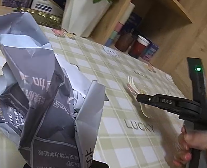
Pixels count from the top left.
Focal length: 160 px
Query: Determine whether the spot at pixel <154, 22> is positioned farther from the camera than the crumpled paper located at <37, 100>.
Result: Yes
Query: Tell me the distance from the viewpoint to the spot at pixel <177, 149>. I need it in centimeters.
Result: Roughly 34.3 cm from the viewpoint.
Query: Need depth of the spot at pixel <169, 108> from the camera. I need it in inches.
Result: Somewhere near 10.3 in.
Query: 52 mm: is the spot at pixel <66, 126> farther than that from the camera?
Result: Yes
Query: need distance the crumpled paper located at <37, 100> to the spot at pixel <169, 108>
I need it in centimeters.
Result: roughly 24.3 cm
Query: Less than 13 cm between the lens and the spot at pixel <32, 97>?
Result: Yes
